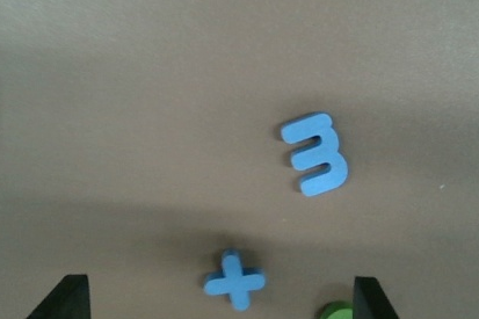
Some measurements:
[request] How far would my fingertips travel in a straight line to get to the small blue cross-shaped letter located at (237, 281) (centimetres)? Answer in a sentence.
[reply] The gap is 6 cm.
